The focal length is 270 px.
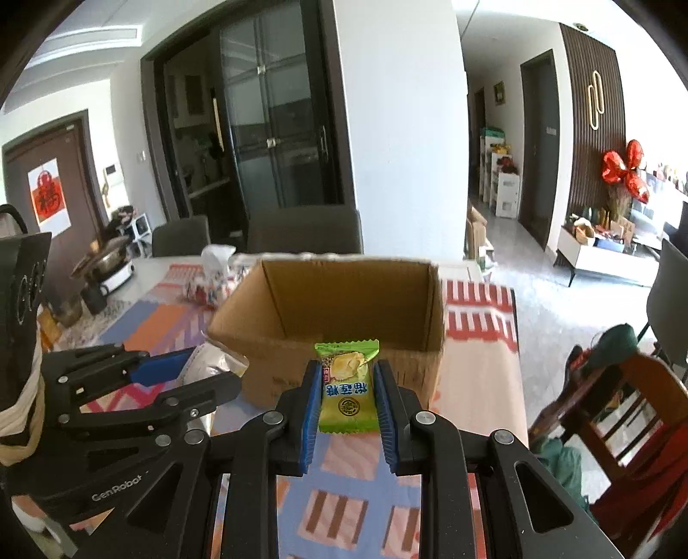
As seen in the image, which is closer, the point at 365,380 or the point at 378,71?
the point at 365,380

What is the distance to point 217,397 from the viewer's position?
119mm

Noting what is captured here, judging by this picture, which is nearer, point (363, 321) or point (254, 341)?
point (254, 341)

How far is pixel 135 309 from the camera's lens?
0.585 m

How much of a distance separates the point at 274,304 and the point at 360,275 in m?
0.147

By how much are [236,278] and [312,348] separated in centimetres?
39.5

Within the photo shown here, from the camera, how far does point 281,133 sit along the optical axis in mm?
1318

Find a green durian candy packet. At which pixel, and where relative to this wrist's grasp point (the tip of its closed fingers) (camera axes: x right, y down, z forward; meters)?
(347, 387), offset (-0.001, 0.003, -0.018)

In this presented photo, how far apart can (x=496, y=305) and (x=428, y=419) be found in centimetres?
47.0

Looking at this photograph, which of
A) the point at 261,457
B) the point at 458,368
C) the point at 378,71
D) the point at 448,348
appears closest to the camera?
the point at 261,457

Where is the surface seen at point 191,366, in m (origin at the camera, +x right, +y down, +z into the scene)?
(-0.095, 0.042, 0.136)

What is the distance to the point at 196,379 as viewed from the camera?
0.427 feet

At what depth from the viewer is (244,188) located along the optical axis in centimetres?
158.4

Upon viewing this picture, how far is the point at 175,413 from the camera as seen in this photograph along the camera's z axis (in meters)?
0.087

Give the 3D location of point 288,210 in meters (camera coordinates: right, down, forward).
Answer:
(-0.181, -0.258, 0.760)

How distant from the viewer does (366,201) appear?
135.6 cm

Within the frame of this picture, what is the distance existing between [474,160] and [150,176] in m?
4.478

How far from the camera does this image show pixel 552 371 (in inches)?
42.22

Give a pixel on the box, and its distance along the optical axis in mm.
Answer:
[344, 293], 355 mm
